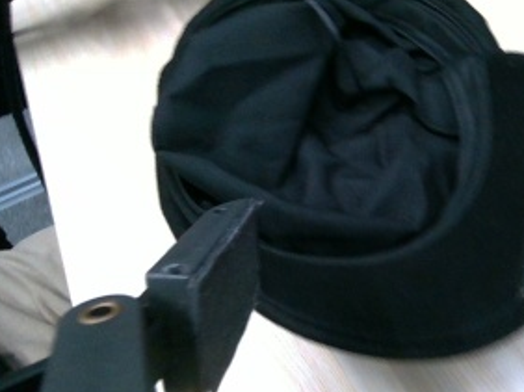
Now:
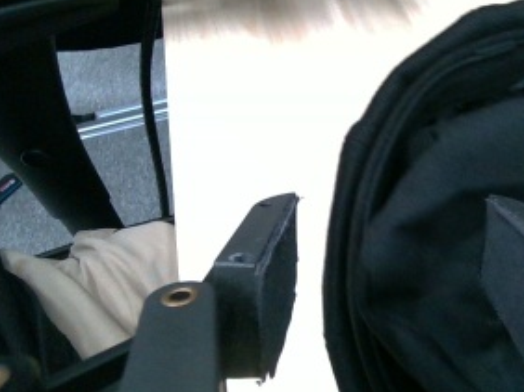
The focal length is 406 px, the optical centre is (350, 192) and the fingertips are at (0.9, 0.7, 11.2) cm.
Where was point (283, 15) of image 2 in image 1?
[126, 26]
